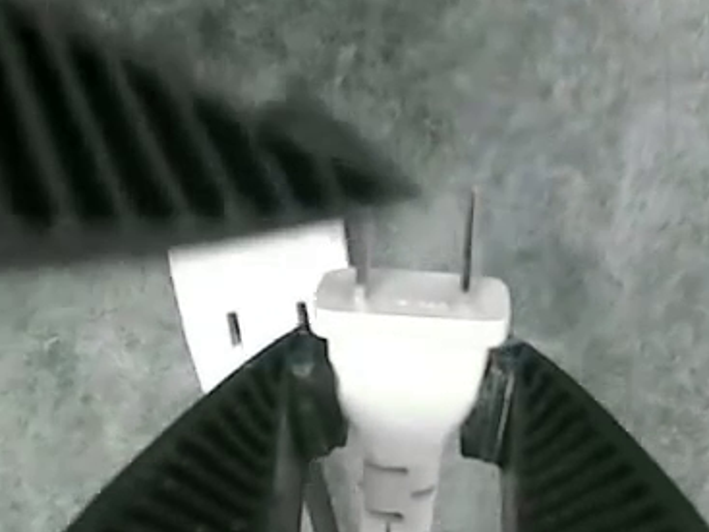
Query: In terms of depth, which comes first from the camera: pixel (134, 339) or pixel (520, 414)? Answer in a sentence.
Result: Pixel (520, 414) is closer to the camera.
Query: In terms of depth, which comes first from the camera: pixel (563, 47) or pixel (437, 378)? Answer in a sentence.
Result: Pixel (437, 378) is closer to the camera.
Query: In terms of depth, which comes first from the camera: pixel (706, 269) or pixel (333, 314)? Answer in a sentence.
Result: Pixel (333, 314) is closer to the camera.
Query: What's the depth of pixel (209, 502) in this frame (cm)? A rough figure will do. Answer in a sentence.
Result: Pixel (209, 502) sits about 10 cm away.
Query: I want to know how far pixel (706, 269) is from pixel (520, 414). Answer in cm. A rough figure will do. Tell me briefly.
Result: Around 10 cm.
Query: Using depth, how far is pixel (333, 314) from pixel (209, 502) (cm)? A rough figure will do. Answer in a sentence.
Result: It comes to 3 cm.
